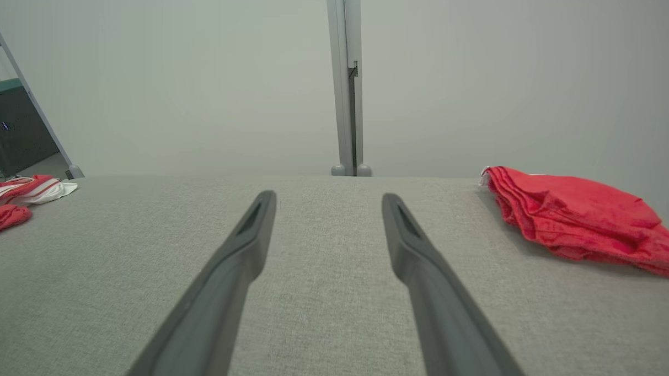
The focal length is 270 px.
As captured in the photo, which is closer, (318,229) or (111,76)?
(318,229)

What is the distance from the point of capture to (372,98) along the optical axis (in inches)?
24.27

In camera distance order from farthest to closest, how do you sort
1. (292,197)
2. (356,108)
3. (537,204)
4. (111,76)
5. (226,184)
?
(111,76) → (356,108) → (226,184) → (292,197) → (537,204)

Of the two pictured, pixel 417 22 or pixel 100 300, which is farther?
pixel 417 22

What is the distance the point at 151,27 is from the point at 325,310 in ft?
2.495

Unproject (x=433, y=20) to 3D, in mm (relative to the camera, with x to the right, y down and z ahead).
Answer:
(193, -328, 517)

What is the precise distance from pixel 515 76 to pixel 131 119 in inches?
39.22

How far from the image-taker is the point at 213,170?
0.808 metres

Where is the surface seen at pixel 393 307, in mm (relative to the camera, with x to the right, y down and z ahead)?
(48, 99, 222)

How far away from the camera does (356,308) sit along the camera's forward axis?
0.224m

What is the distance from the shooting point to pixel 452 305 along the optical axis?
0.208 ft

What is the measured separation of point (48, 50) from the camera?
2.278 feet

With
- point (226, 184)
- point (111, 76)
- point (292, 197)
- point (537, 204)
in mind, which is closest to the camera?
point (537, 204)

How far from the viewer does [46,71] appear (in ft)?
2.395

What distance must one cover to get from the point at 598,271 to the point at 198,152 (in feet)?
2.836

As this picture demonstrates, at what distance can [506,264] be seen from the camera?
25.3 centimetres

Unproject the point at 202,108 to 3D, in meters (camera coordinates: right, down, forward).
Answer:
(-0.353, -0.214, 0.706)

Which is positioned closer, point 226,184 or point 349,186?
point 349,186

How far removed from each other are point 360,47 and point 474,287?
0.515m

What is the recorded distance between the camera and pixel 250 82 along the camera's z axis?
0.646 metres

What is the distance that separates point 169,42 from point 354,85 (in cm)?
46.1

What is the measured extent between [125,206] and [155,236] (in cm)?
12.5

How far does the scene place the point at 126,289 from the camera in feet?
0.840
